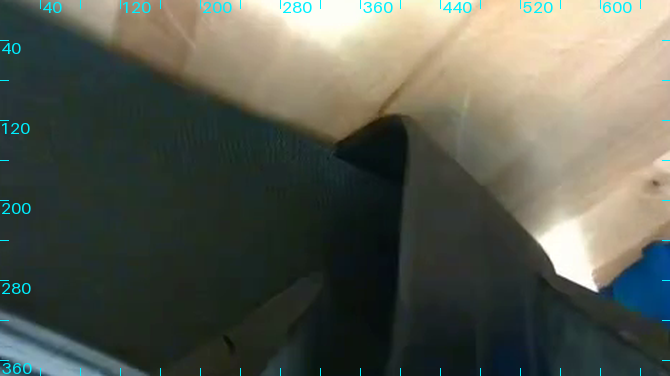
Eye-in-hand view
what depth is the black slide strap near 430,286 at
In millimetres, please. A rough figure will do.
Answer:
97 mm
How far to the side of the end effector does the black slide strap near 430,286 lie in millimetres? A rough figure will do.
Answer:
left by 4 mm
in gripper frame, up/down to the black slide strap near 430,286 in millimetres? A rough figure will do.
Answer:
up by 7 mm
